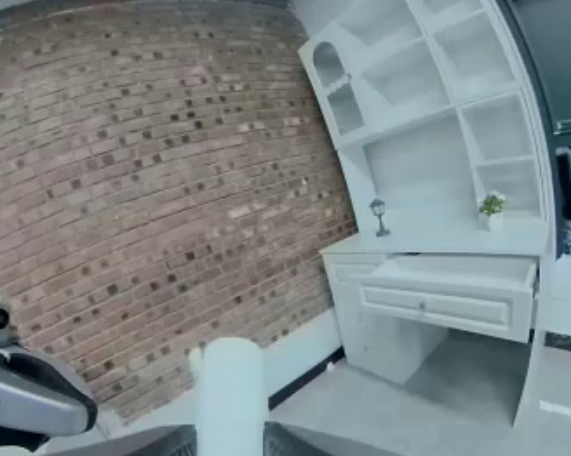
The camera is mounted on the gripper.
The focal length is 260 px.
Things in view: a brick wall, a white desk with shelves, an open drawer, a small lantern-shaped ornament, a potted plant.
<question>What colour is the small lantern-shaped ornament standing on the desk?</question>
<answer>The lantern-shaped ornament is dark grey.</answer>
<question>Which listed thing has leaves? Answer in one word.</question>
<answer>Plant</answer>
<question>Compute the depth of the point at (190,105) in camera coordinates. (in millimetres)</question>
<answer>1261 mm</answer>
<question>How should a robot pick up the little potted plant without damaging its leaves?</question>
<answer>Grip the pot gently, keeping it upright.</answer>
